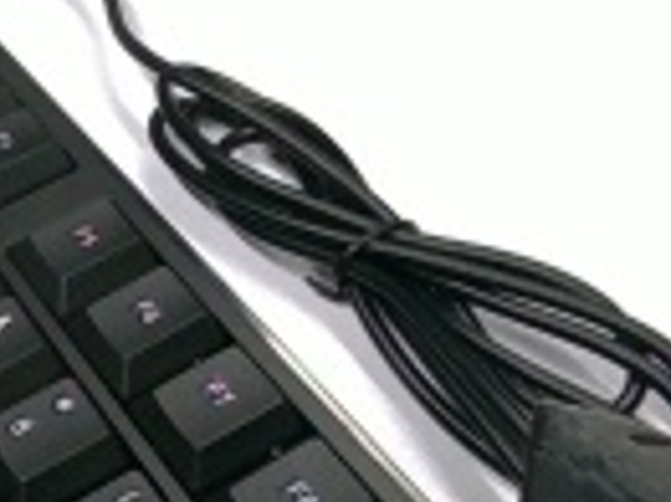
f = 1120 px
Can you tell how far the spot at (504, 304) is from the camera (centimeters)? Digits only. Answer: 18.2
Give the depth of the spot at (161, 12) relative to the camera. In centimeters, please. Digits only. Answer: 25.3
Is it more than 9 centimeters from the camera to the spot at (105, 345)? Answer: Yes.
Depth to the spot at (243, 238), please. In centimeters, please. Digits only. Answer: 20.4
